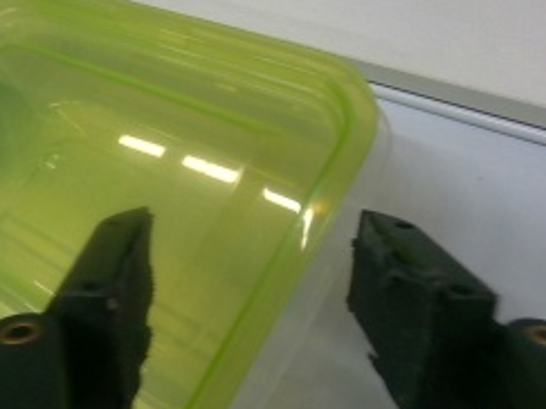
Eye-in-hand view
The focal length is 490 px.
measured distance the spot at (515, 165) to the box seen at (66, 203):
15.3cm
farthest of the spot at (219, 3) and the spot at (520, 246):
The spot at (219, 3)
the box seen at (66, 203) depth estimate:
17.5cm
Euclidean the spot at (117, 342)–the spot at (443, 374):
5.0cm
the spot at (443, 374) depth:
7.8cm
the spot at (117, 342) camera range:
7.3cm
the spot at (508, 59) depth (from camera):
16.7cm
